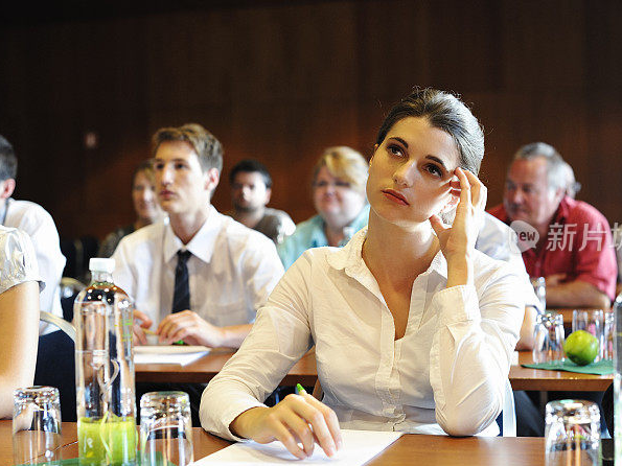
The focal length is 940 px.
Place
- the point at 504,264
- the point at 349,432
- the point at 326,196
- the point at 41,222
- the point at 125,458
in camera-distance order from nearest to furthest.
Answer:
the point at 125,458 < the point at 349,432 < the point at 504,264 < the point at 41,222 < the point at 326,196

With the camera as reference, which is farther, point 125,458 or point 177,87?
point 177,87

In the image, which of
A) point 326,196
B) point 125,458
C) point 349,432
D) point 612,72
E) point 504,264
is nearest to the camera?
point 125,458

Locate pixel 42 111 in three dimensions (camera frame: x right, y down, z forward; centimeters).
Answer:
(-261, -118, 919)

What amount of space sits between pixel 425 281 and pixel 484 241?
1850 mm

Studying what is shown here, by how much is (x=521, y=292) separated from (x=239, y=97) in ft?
22.4

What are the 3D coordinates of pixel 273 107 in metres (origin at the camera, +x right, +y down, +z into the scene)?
(-0.34, -1.15, 8.63)

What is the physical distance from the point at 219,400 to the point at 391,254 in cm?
58

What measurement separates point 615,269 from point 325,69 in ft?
13.5

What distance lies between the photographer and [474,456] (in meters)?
1.58

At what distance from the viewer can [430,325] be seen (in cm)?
209

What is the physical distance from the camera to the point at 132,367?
1.42 metres

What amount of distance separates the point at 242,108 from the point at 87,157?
1.65 meters

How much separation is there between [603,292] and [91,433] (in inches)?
154

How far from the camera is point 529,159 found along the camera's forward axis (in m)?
5.17

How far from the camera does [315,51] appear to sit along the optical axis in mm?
8459

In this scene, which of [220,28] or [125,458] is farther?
[220,28]

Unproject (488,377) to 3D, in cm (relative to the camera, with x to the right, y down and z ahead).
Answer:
(35, 28, 183)

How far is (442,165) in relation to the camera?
2.08 metres

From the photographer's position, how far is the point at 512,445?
165 centimetres

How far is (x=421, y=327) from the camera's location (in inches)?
82.1

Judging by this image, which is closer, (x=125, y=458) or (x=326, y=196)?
(x=125, y=458)

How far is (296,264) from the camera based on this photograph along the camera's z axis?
2.22 m
